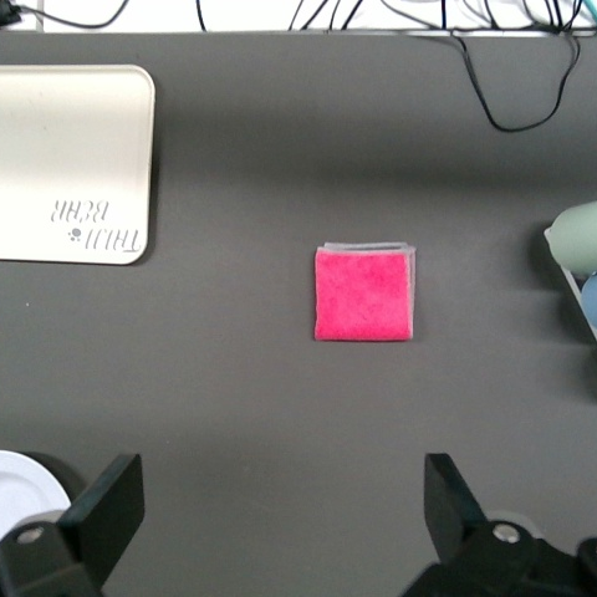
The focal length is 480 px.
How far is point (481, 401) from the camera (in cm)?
59.9
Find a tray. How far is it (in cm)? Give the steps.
Pixel: (26, 158)
Edge pixels: (29, 66), (29, 259)
Size in the image = 259 − 66 = 193 px
True size ≈ 27.1 cm
Depth = focal length × true size ÷ size in the image = 480 × 27.1 ÷ 193 = 67.4 cm
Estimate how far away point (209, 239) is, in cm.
63.8
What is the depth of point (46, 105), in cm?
66.5
